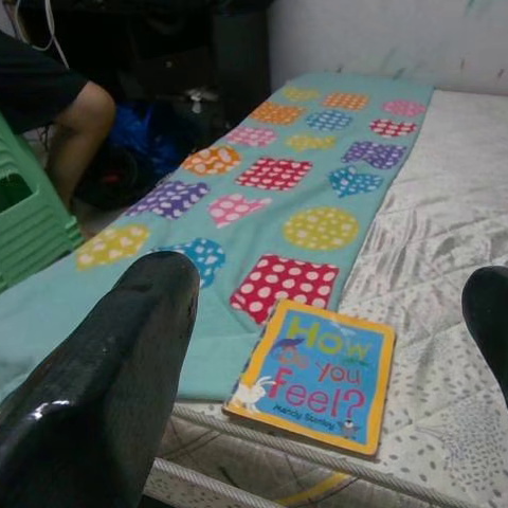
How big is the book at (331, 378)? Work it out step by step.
Real size ≈ 17.4 cm
Endpoints: (251, 354), (385, 394)
Apparent size = sqrt((385 - 251)^2 + (394 - 354)^2) = 140 px
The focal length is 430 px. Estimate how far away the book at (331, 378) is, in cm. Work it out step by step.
Distance from the camera = focal length * real size / apparent size = 430 * 17.4 / 140 = 53.4 cm
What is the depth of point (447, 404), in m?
0.508
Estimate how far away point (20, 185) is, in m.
1.144
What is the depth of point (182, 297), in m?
0.090
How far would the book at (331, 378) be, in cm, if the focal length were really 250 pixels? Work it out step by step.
Distance from the camera = focal length * real size / apparent size = 250 * 17.4 / 140 = 31.1 cm
